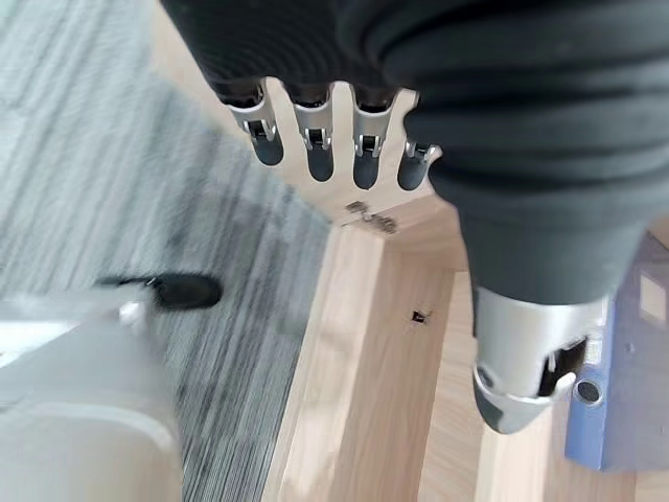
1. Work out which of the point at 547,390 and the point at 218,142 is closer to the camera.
point at 547,390
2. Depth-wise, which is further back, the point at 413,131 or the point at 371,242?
point at 371,242
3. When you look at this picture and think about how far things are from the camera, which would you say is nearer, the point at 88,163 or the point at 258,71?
point at 258,71
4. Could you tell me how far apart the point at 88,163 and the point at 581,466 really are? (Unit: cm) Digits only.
82.5
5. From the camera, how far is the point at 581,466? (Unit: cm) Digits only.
39.1
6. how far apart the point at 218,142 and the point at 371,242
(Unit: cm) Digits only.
36.4
